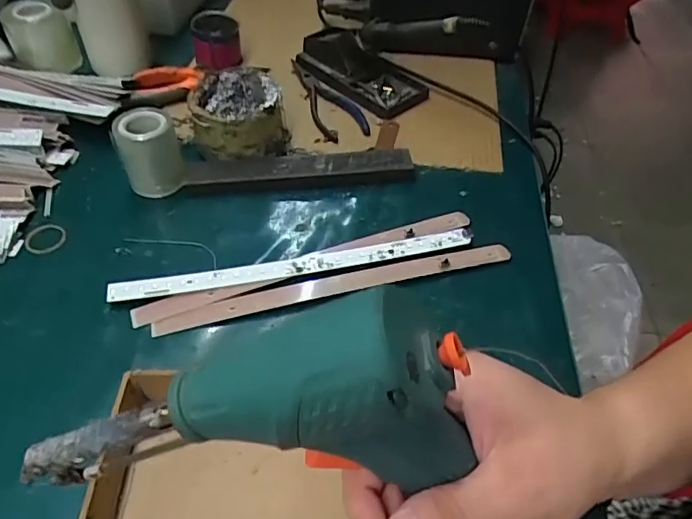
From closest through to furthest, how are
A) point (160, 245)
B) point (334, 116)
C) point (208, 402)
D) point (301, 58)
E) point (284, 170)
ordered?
point (208, 402) < point (160, 245) < point (284, 170) < point (334, 116) < point (301, 58)

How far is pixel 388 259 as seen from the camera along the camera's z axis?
0.433 m

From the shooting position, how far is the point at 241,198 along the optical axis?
491 millimetres

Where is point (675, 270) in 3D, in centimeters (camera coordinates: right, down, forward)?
(91.6, 3.0, 148.3)

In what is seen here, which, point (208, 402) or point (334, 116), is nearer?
point (208, 402)

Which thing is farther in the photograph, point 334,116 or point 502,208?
point 334,116

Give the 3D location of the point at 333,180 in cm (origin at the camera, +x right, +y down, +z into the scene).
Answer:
(-1.1, -7.4, 50.2)

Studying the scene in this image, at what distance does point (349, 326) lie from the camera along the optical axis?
0.551 ft

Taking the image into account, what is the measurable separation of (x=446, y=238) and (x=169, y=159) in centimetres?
24.9

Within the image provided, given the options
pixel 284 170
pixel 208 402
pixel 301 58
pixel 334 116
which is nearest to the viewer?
pixel 208 402

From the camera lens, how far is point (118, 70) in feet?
2.109

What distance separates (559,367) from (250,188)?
0.299 meters

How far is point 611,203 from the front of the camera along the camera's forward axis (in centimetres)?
164.6

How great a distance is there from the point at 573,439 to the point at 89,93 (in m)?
0.561

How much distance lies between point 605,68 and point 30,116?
7.724ft

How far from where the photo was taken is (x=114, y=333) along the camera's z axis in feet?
1.264

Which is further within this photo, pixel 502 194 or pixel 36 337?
pixel 502 194

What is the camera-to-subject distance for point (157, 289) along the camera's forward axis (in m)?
0.409

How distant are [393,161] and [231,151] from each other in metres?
0.151

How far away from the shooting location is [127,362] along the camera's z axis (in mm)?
373

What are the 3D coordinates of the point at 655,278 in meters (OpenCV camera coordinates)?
(0.840, 0.052, 1.450)

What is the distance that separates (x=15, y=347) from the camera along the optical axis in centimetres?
37.7

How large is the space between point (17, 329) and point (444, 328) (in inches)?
12.16
